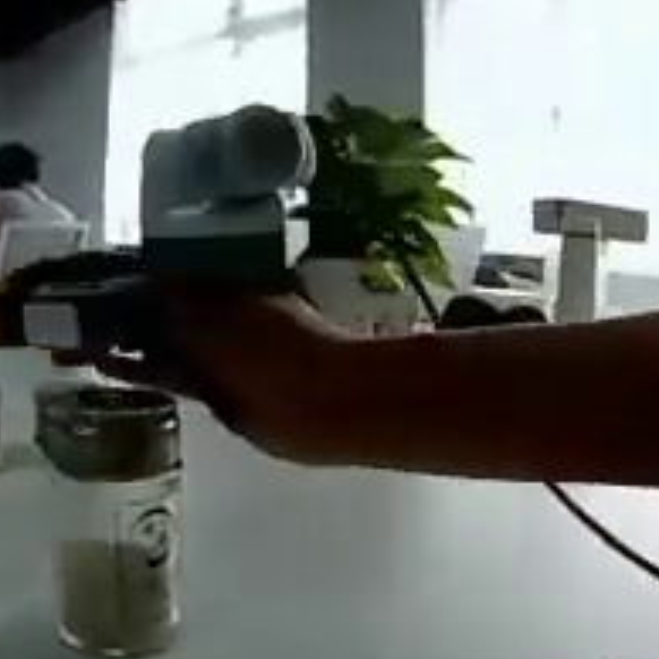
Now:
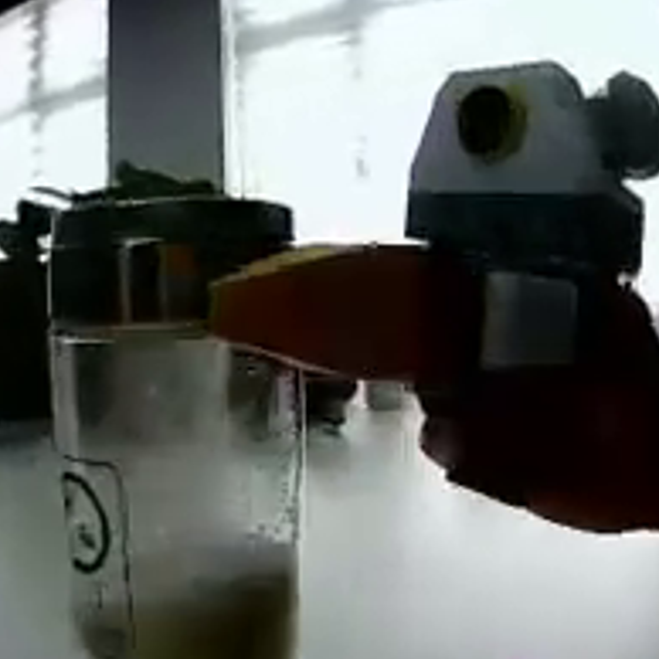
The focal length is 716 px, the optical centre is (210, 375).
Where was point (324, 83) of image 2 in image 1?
[524, 27]
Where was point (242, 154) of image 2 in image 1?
[440, 91]
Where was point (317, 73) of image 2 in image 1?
[517, 17]
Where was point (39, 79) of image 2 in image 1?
[237, 7]
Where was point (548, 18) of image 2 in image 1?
out of view
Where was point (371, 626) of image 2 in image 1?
[548, 539]
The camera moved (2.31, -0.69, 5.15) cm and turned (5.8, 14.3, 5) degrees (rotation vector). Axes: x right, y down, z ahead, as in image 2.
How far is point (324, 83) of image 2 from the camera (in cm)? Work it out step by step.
Same point in image 1: (524, 27)
Lens distortion: too large to triangulate
Estimated depth ≈ 250.1 cm
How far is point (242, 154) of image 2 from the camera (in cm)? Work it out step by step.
Same point in image 1: (440, 91)
Lens distortion: too large to triangulate
Estimated depth ≈ 272.9 cm
